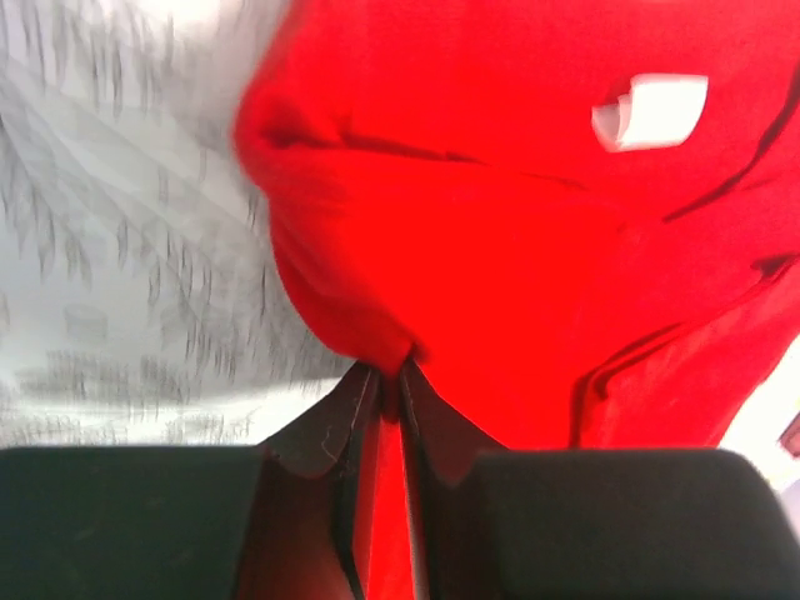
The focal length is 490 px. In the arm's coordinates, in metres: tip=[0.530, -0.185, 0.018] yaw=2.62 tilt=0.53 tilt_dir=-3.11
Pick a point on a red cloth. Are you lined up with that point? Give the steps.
Red cloth: pixel (584, 294)
Going straight down, the gripper lands at: (385, 363)
Error right in the picture: about 0.083 m
Error up in the picture: about -0.001 m
Picture right, in the arm's axes = (cos(yaw), sin(yaw)) = (cos(2.62), sin(2.62)) = (-0.867, 0.498)
Picture up, in the arm's axes = (-sin(yaw), cos(yaw)) = (-0.498, -0.867)
Move = error right * picture right + error up * picture up = 0.083 * (-0.867, 0.498) + (-0.001) * (-0.498, -0.867) = (-0.071, 0.042) m
New position = tip + move = (0.530, -0.185) + (-0.071, 0.042) = (0.459, -0.143) m
Length of the move = sqrt((-0.071)^2 + 0.042^2) = 0.082 m
Lined up (within 0.02 m)? 0.082 >= 0.02, so no
